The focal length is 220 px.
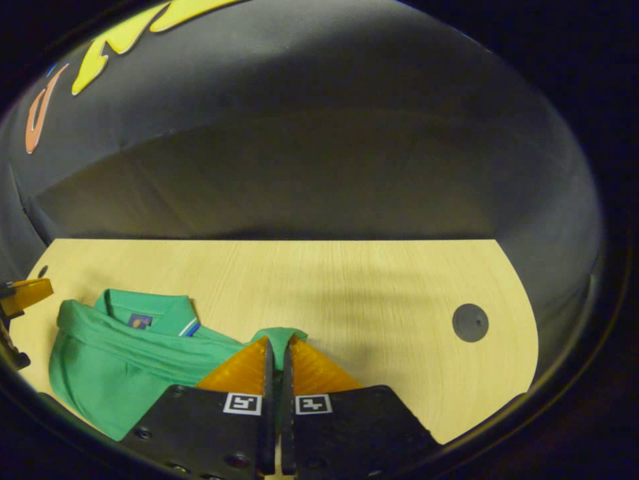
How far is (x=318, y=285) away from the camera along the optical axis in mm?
222

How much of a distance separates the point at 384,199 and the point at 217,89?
0.694ft

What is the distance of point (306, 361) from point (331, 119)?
20.4cm

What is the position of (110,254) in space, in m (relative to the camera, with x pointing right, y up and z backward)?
(-0.363, -0.026, -0.238)

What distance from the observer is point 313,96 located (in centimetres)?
13.9

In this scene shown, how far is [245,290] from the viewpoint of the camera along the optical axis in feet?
0.695

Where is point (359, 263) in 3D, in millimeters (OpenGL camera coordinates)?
(48, -31, -247)

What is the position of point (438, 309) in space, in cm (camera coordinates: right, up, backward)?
(13.4, -8.1, -19.3)

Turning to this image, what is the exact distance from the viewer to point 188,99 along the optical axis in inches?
4.87

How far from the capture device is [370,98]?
0.460 ft

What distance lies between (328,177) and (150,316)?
0.853ft

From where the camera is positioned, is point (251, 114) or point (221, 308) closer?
point (251, 114)

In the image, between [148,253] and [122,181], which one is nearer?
[122,181]

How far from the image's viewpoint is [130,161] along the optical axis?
162 millimetres

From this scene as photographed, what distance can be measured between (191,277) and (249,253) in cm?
8.1

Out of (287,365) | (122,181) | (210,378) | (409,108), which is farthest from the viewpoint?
(122,181)

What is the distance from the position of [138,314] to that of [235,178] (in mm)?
212

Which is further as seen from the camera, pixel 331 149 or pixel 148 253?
pixel 148 253

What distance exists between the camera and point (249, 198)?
226mm

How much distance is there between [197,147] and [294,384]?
231 mm

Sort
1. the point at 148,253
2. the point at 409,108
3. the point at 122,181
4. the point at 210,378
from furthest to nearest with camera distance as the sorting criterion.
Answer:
the point at 148,253 → the point at 122,181 → the point at 409,108 → the point at 210,378

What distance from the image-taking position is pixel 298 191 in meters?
0.222

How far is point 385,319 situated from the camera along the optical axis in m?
0.188
